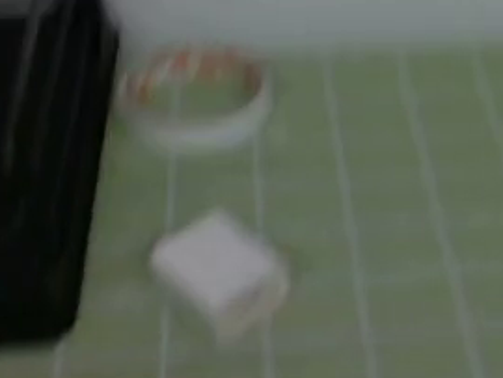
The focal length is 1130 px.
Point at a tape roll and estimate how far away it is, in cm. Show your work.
Position in the image: (185, 64)
Edge pixels: (116, 100), (272, 100)
Size in the image = 272 - 116 = 156 px
True size: about 9.8 cm
Depth = focal length * true size / size in the image = 1130 * 9.8 / 156 = 71.0 cm
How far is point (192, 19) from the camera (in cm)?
77.2
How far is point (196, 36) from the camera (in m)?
0.78
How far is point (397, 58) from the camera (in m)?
0.77
